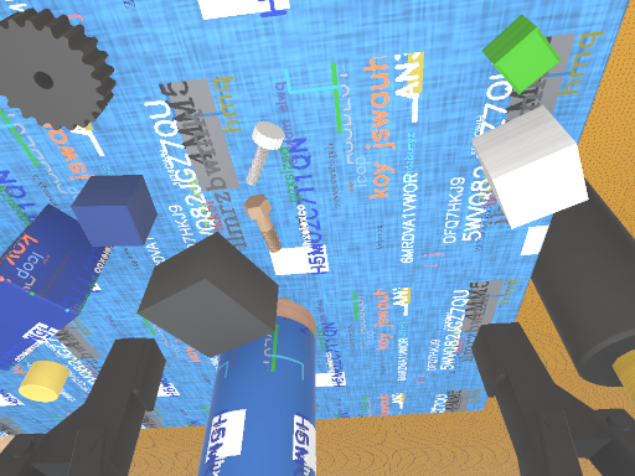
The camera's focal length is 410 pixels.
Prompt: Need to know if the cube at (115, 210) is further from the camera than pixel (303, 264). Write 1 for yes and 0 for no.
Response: 0

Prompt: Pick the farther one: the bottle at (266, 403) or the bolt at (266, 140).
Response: bottle

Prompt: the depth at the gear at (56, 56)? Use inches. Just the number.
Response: 6.4

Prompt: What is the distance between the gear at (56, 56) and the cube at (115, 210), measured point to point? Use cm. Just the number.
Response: 6.9

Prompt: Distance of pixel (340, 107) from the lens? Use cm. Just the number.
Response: 19.2

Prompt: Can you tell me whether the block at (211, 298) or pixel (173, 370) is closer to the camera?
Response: block at (211, 298)

